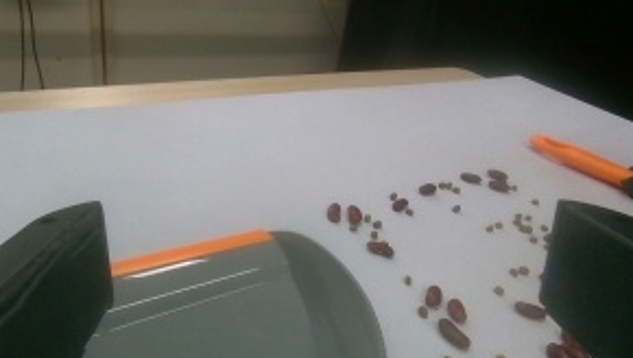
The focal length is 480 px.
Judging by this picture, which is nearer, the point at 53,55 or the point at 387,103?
the point at 387,103

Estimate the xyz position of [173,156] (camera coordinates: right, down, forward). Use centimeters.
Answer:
(-10.4, -1.7, 33.7)

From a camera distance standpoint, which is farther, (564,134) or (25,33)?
(25,33)

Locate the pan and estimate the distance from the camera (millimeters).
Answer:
[254, 343], 204 millimeters

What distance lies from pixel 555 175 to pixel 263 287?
30.7cm

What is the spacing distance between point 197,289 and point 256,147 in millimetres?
168

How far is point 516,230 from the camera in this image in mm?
333

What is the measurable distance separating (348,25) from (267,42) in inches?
11.29

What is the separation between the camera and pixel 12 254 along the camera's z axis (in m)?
0.07

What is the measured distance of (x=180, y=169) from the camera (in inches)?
12.70

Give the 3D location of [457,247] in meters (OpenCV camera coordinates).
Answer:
(0.087, 0.043, 0.303)

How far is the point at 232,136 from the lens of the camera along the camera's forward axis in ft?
1.25

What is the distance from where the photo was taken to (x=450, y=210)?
0.34 m

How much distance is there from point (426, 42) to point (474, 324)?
1369 millimetres

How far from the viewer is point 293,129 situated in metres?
0.41

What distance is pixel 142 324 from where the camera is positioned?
20.0 centimetres

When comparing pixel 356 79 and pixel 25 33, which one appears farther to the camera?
pixel 25 33

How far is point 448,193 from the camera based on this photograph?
0.36 metres

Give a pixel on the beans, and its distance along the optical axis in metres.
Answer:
(450, 326), 0.234 metres
